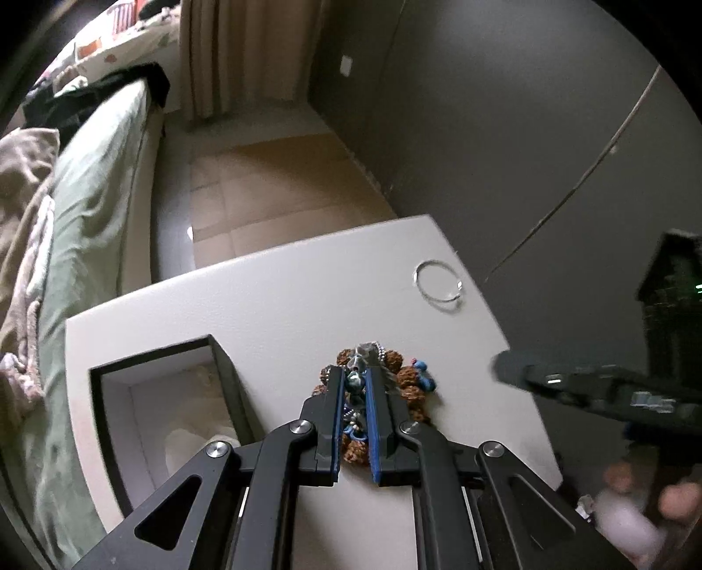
Quick check: how far is the point at 205,295 from the point at 229,194 in meters? Reply in plain English. It's about 0.772 meters.
Farther one, the point at 298,303 or the point at 229,194? Reply in plain English. It's the point at 229,194.
Kindly provide the distance between the point at 298,303 and the point at 246,303. Measure in meters. Reply in plain English. 0.043 meters
Depth-wise, which is further back, the point at 205,295 or the point at 400,400? Reply in plain English. The more distant is the point at 205,295.
Is the camera more than 1.1 meters away from the point at 531,310? Yes or no? no
